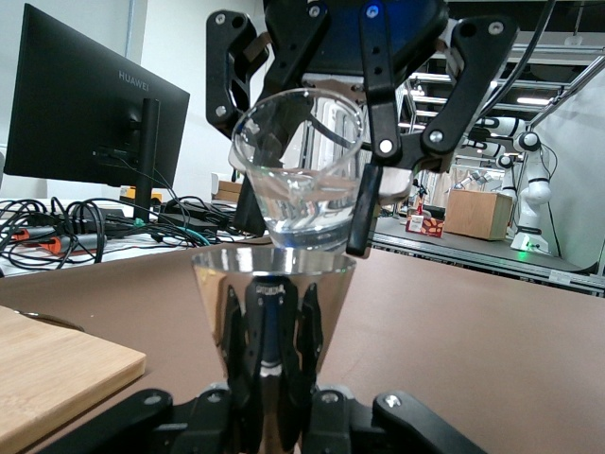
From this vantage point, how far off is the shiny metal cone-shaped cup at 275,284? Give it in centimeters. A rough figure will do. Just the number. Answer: 10
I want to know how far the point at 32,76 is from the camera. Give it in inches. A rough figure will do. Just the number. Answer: 27
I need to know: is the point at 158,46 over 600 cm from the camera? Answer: no
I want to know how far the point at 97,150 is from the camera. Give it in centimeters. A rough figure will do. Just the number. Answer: 87
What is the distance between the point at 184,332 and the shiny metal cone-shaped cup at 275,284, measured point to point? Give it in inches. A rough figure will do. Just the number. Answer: 13
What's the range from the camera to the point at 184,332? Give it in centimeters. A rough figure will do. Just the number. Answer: 40
